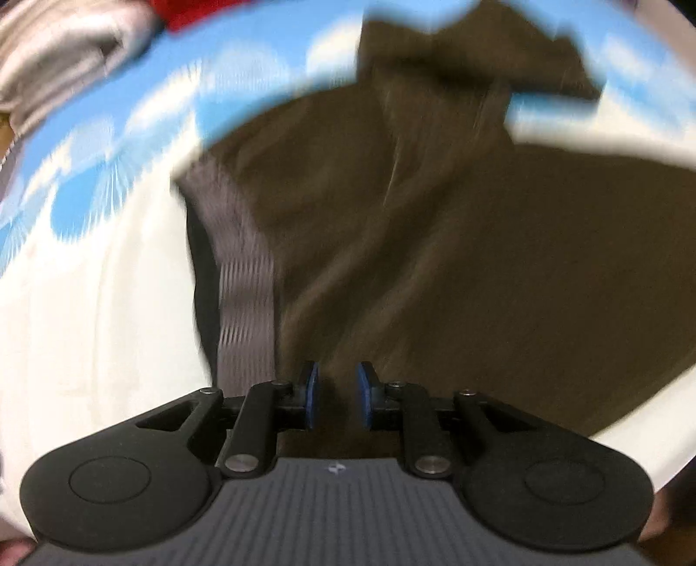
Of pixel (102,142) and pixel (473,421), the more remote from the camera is pixel (102,142).
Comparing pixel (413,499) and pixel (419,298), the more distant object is pixel (419,298).
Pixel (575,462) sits 50 millimeters from the camera.
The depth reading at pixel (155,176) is 331 millimeters.
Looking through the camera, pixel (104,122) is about 427 millimeters away.
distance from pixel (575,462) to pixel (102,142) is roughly 648 millimeters
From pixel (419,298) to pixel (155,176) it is 336 millimeters.
